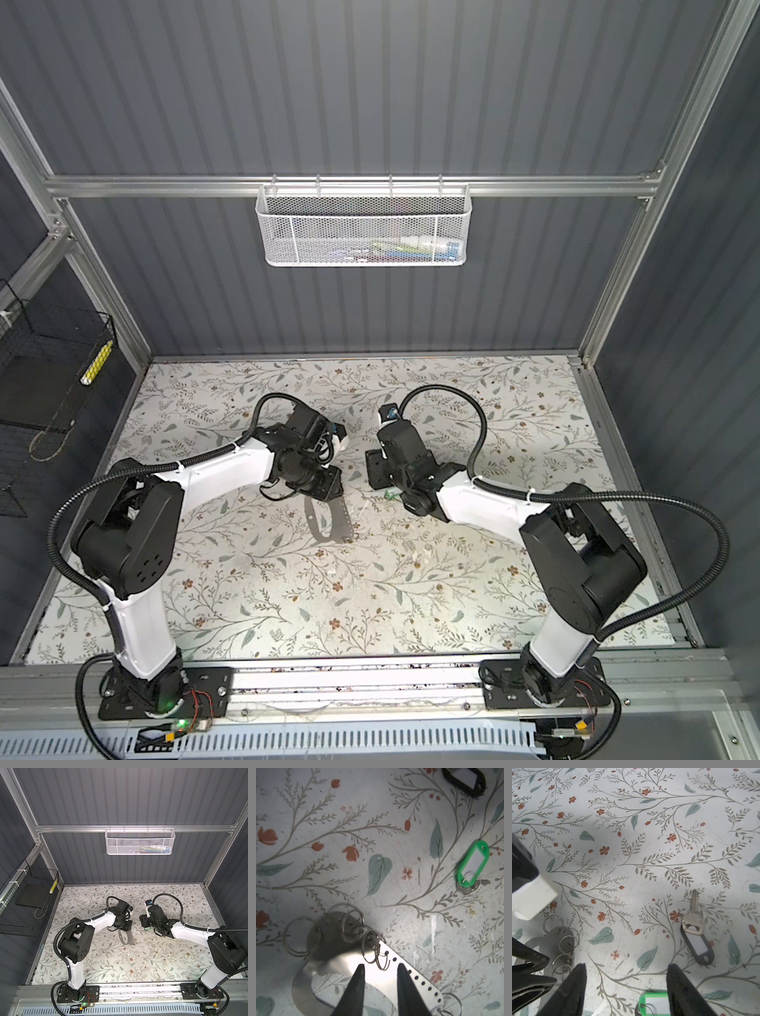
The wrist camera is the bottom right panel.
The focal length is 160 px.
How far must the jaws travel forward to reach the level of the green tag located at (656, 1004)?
0.031 meters
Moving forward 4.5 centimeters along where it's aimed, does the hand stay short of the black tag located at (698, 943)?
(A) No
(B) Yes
B
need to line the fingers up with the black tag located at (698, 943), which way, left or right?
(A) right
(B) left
A
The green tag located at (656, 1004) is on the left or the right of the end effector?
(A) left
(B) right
B
